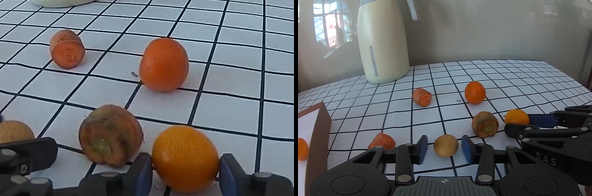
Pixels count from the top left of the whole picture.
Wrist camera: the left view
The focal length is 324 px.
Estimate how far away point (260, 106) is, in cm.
23.4
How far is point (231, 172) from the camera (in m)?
0.12
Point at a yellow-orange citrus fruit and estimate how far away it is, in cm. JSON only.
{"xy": [185, 158], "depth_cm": 13.8}
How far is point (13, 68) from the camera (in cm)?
27.2
